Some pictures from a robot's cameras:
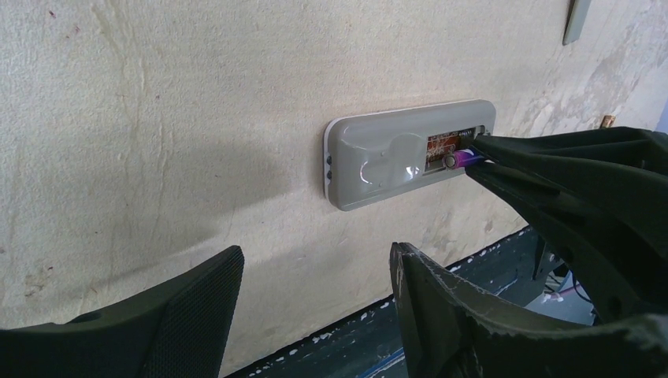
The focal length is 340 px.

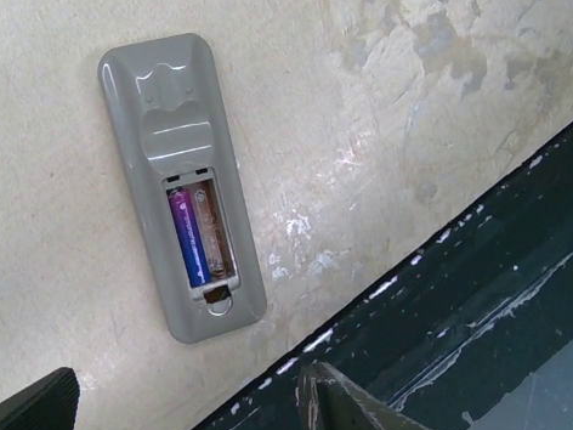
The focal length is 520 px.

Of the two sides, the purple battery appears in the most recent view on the left.
